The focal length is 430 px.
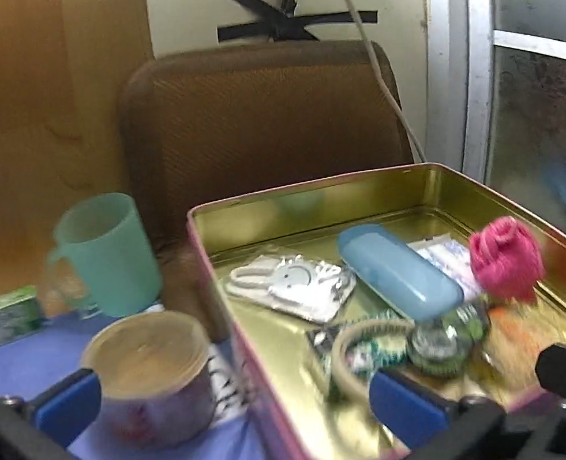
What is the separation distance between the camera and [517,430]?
0.258ft

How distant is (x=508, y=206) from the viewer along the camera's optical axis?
0.400m

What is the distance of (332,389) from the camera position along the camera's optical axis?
0.279m

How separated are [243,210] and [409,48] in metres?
0.380

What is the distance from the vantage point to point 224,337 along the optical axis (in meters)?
0.348

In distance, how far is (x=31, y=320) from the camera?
14.43 inches

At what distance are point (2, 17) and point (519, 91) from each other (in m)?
0.653

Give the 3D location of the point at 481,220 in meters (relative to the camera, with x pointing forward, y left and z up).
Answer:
(0.444, -0.221, 0.014)

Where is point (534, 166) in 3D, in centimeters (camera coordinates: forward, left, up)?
(55.6, -37.4, 10.1)

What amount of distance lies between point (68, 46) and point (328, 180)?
1.010 ft

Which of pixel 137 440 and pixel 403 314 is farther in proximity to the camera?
pixel 403 314

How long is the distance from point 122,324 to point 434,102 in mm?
567

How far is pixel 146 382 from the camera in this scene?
237mm

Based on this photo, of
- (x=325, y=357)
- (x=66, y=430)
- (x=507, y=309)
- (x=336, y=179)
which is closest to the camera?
(x=66, y=430)

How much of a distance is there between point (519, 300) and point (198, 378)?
0.270 m

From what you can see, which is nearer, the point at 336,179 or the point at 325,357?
the point at 325,357

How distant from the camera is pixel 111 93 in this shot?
41.1 centimetres

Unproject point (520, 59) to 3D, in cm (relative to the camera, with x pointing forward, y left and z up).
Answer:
(51.8, -34.5, 25.1)

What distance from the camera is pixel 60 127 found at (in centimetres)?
39.6

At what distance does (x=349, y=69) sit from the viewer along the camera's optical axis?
1.659 ft

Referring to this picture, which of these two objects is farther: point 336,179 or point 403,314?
point 336,179

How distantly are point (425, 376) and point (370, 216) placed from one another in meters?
0.263

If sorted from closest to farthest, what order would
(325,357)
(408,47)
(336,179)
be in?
1. (325,357)
2. (336,179)
3. (408,47)
